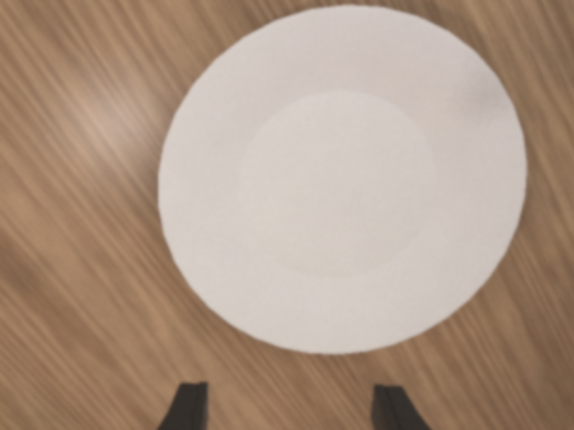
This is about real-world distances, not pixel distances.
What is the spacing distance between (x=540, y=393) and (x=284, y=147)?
28.3 centimetres

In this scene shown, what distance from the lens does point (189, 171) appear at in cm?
30.1

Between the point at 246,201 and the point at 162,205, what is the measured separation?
56mm

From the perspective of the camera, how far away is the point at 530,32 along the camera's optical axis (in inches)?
11.77

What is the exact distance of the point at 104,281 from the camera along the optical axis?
1.129 feet

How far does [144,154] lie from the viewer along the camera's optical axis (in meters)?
0.312

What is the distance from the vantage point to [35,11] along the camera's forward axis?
10.90 inches

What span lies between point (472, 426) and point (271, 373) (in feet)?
0.555

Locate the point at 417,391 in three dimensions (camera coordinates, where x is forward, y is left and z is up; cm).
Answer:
(39.4, -10.1, -13.7)

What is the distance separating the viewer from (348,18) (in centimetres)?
26.9

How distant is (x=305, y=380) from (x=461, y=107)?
0.229m

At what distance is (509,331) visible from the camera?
0.377 meters

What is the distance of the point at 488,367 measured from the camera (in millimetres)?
389

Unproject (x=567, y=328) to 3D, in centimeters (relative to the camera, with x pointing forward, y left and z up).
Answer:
(37.9, -20.6, -8.3)

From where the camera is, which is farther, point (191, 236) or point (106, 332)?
point (106, 332)
